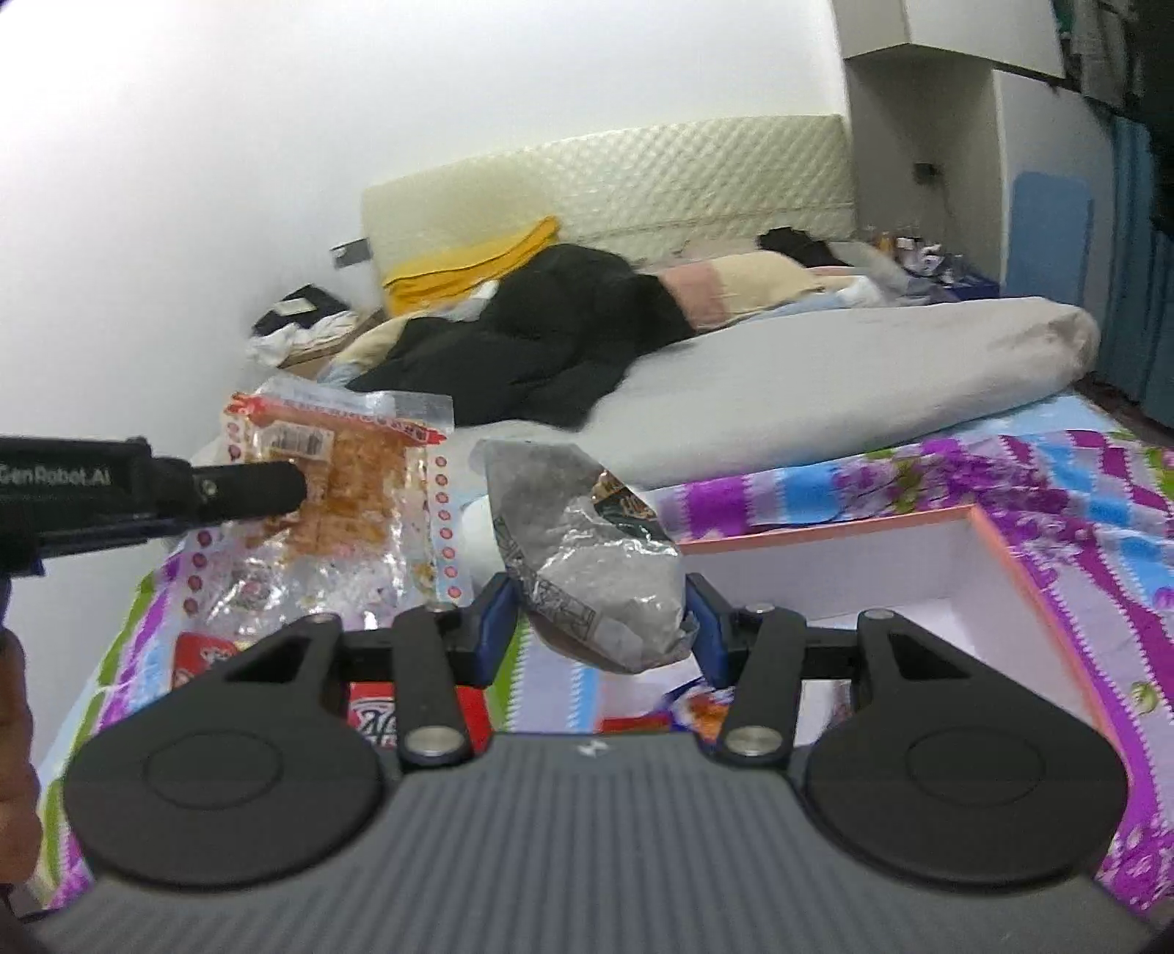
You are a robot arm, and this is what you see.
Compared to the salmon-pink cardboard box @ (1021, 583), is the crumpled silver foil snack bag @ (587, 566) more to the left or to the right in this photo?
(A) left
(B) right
A
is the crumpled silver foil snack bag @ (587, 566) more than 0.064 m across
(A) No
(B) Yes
A
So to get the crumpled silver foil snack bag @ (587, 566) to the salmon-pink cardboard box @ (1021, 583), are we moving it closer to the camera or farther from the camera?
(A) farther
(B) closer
A
